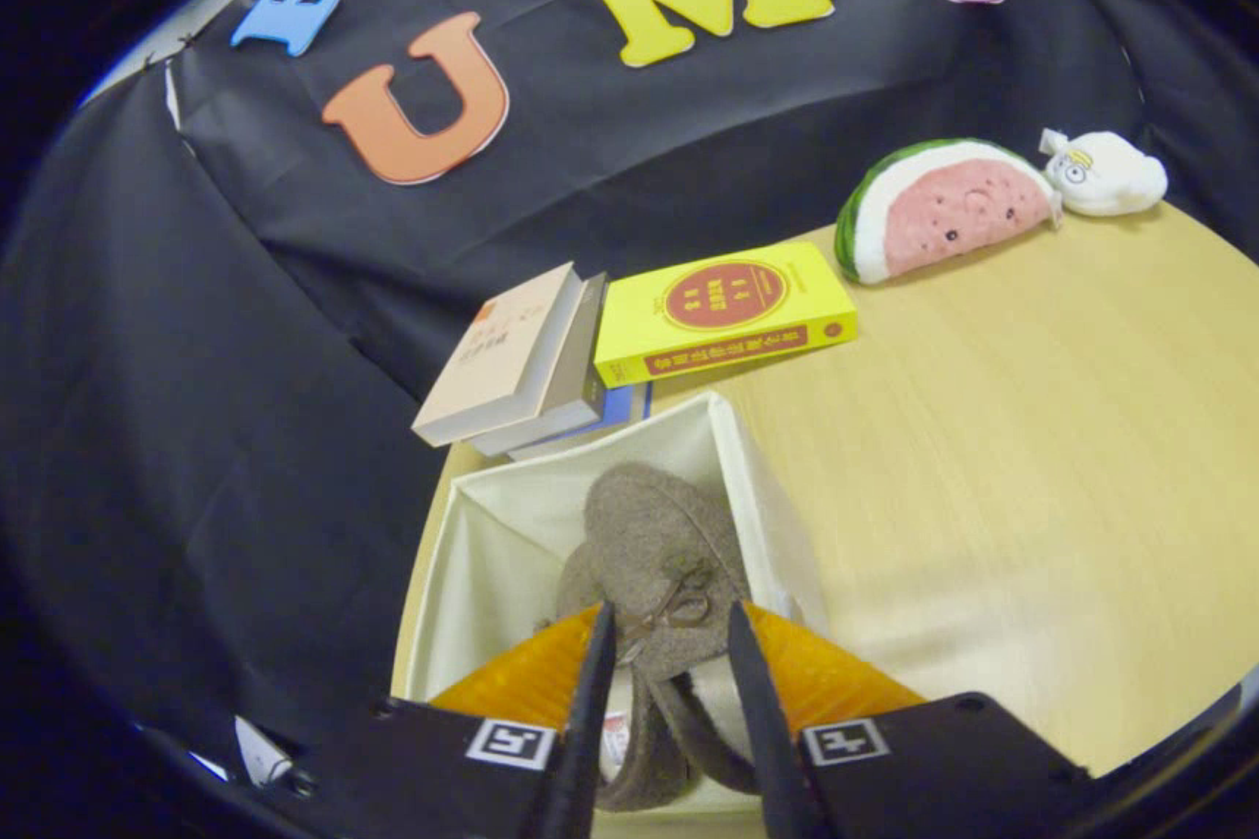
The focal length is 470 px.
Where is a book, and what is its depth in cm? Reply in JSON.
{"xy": [741, 306], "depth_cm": 48.1}
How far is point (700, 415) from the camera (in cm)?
23.6
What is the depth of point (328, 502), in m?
0.691
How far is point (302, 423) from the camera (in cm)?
67.8
